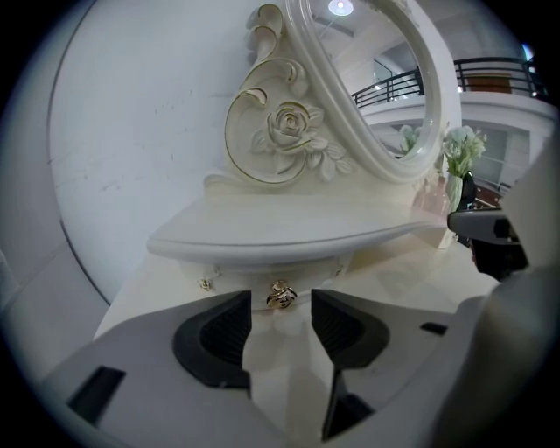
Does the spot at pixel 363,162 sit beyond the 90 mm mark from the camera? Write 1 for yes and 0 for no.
1
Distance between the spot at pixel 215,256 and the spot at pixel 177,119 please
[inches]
9.6 in
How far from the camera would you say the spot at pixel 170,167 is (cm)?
17.5 cm
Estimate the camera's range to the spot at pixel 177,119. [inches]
5.7 in
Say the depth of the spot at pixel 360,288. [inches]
6.4 in
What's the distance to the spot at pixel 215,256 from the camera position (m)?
0.071 m
